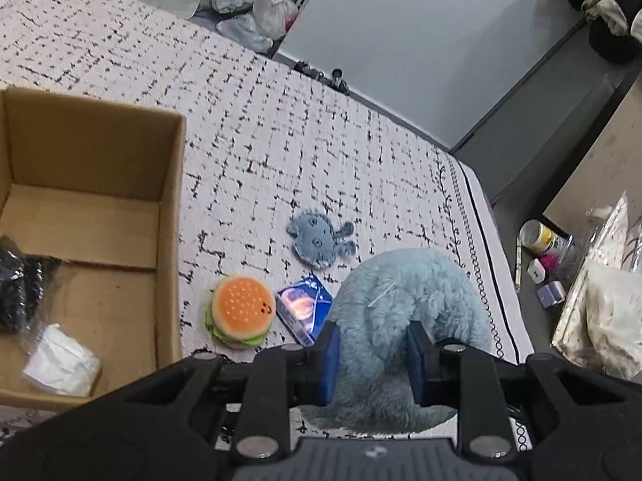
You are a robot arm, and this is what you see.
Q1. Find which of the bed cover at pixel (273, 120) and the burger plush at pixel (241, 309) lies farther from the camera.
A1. The bed cover is the more distant one.

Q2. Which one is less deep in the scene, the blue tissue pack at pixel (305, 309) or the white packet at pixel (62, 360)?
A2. The white packet sits closer.

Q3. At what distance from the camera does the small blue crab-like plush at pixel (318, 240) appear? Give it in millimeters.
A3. It's 394 mm away.

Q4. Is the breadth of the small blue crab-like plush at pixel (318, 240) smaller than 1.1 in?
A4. No.

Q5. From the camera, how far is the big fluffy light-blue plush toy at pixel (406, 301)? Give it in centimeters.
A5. Around 15.3 cm.

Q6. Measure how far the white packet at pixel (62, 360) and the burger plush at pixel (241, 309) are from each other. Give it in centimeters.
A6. Estimated: 13.8 cm.

